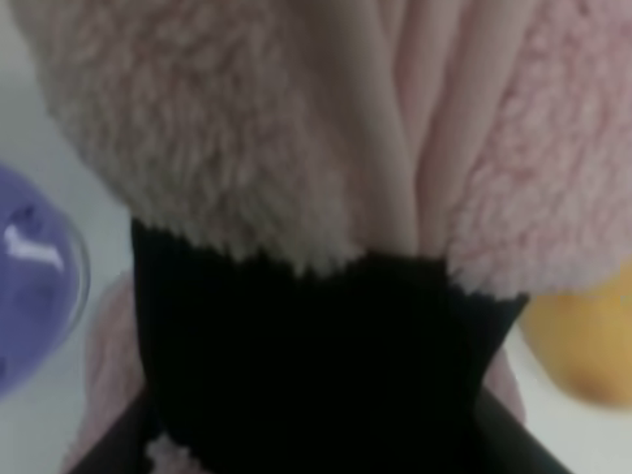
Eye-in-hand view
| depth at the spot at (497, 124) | 7.4 centimetres |
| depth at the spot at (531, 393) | 28.3 centimetres |
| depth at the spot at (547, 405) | 28.4 centimetres |
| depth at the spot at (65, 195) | 27.5 centimetres |
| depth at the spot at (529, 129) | 7.4 centimetres |
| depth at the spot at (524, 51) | 7.2 centimetres |
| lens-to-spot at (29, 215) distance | 22.6 centimetres |
